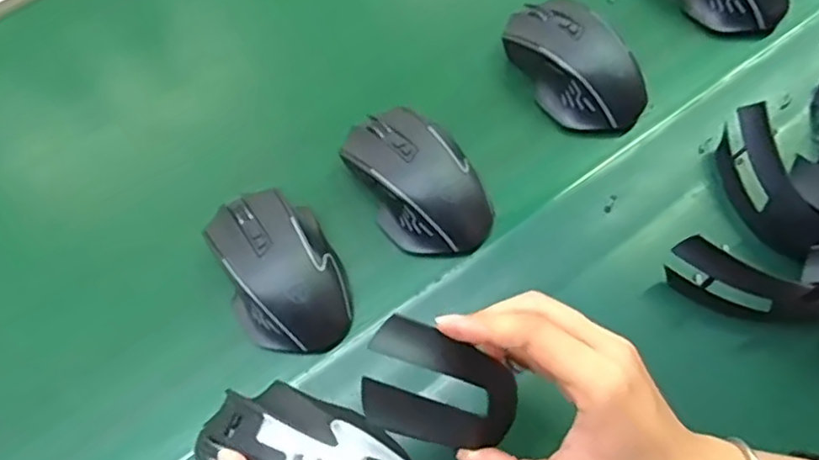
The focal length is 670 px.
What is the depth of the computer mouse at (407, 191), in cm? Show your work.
Opposite edges: (380, 113), (460, 255)
Real size ≈ 11.1 cm
Size in the image = √((460 - 380)² + (255 - 113)²) = 163 px
Distance = focal length · real size / size in the image = 670 · 11.1 / 163 = 45.6 cm
